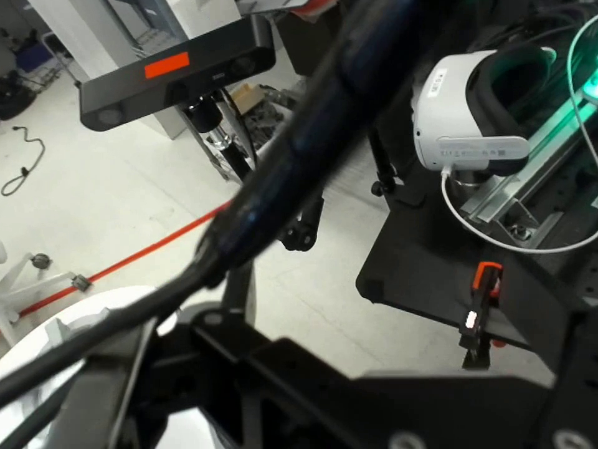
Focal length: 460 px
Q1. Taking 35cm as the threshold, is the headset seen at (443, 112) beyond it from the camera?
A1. Yes.

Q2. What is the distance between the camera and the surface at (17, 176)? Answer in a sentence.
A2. Along the camera's viewing axis, the surface at (17, 176) is 300.3cm out.

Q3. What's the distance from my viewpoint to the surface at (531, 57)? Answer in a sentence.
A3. The distance from the camera to the surface at (531, 57) comes out to 58.7cm.

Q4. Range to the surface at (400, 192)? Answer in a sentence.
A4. The distance between the lens and the surface at (400, 192) is 63.4cm.

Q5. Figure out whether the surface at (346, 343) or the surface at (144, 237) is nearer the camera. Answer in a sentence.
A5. The nearer to the camera, of the surface at (144, 237) and the surface at (346, 343), is the surface at (346, 343).

